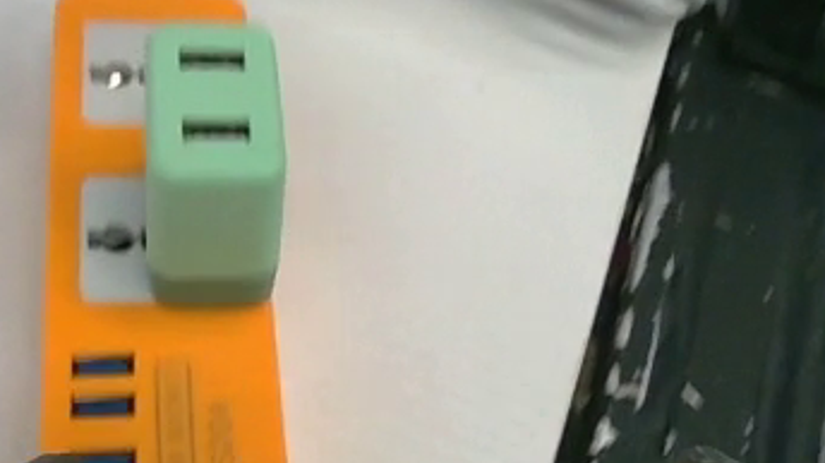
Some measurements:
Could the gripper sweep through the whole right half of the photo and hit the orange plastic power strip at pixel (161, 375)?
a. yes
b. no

b

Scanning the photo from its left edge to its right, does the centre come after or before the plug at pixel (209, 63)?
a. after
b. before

a

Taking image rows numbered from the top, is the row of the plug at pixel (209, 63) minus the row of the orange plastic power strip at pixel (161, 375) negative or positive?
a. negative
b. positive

a

